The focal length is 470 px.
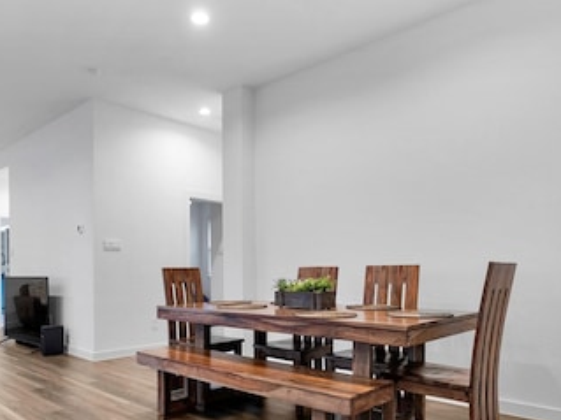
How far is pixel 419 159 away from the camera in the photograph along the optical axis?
12.1 ft

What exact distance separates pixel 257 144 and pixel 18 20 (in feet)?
7.48

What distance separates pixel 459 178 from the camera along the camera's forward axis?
3.47m

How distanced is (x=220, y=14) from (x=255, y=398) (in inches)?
112

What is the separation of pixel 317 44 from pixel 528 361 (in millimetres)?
2858

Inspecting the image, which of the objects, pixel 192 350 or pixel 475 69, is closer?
pixel 192 350

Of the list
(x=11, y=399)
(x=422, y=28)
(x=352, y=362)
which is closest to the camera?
(x=352, y=362)

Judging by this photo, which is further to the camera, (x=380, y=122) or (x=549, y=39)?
(x=380, y=122)

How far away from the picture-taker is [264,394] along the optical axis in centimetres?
215

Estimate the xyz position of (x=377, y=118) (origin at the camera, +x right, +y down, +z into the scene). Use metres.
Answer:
(0.75, -0.70, 3.96)

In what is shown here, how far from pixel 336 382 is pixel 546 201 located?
1898 mm

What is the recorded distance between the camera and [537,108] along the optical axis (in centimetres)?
324

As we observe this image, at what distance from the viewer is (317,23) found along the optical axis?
3778 mm

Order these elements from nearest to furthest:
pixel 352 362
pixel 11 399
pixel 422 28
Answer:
pixel 352 362
pixel 11 399
pixel 422 28

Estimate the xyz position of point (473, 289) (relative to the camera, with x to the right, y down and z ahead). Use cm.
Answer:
(133, 57, 331)

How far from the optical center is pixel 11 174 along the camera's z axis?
263 inches

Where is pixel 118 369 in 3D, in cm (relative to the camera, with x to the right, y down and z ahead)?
(-157, 155, 422)

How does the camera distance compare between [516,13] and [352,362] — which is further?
[516,13]

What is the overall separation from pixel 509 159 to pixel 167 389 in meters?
2.70

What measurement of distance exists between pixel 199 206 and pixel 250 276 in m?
3.47

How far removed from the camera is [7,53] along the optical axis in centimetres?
402

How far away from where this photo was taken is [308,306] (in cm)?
267

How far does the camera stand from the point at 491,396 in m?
2.26
